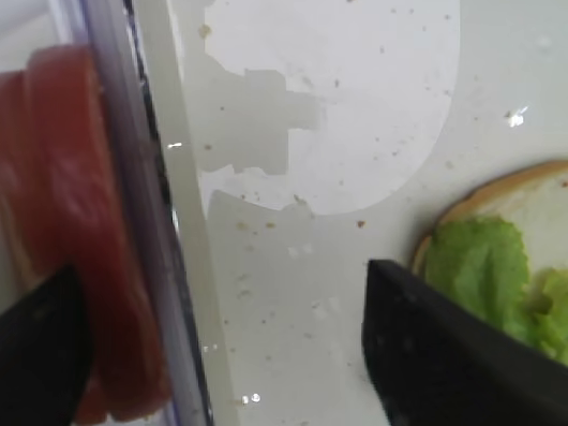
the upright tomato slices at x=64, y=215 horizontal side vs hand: Left.
